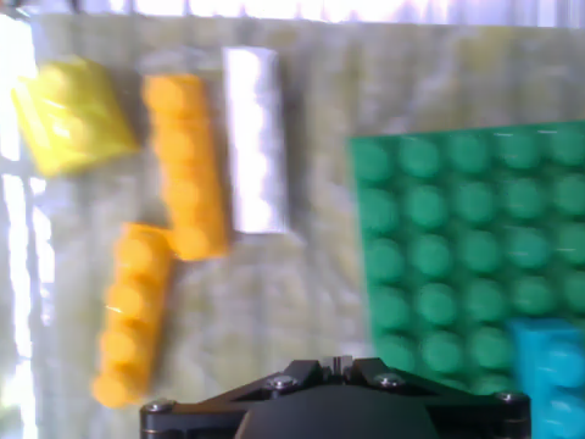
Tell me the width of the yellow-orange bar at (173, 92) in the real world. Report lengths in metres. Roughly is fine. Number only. 0.04
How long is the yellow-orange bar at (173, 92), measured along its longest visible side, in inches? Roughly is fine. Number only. 5
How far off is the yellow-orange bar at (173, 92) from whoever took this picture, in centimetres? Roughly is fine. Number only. 37
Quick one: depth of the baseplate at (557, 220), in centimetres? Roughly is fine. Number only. 36
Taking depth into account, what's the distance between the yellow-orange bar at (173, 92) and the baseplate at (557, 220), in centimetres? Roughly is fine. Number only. 27
